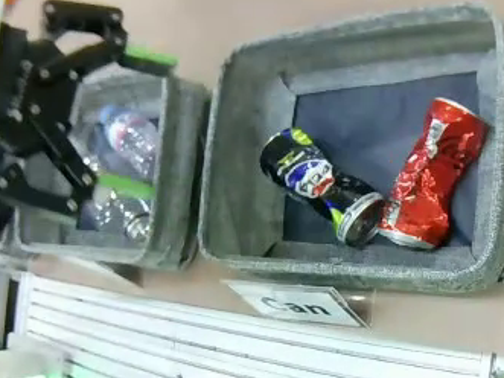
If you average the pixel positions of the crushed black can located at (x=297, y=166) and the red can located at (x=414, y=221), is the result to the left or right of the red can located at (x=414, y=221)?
Left.
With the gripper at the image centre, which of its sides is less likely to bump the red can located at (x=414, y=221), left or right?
Left.
